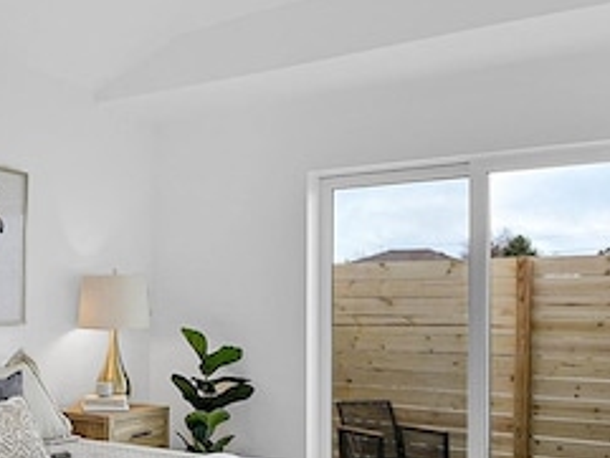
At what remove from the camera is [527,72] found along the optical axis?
4.38 metres

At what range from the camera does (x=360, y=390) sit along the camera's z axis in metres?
4.76

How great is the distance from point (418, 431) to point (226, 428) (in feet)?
3.63

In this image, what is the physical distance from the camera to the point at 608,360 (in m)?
4.30

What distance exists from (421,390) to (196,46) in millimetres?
2159

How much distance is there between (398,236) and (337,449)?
48.7 inches

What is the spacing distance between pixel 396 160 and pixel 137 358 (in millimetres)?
1895

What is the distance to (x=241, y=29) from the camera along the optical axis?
4318 millimetres

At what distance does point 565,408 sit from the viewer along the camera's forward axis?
14.3 ft

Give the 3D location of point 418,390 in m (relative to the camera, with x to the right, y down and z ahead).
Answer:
(0.58, 0.87, 4.58)

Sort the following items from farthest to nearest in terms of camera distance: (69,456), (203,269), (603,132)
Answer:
(203,269)
(603,132)
(69,456)

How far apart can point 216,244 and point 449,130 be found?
1.45m

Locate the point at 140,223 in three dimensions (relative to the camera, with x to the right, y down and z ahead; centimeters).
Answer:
(-102, -3, 506)

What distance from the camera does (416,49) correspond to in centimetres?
403

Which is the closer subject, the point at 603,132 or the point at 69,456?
the point at 69,456

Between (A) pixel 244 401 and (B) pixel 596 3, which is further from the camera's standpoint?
(A) pixel 244 401

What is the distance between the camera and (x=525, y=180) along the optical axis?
448 centimetres

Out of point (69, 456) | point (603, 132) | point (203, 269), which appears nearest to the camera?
point (69, 456)

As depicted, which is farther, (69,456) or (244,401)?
(244,401)

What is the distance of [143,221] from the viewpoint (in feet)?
16.7

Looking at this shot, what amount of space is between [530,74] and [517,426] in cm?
171

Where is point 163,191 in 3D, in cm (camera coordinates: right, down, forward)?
(-89, -23, 519)

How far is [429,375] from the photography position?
4.57 meters
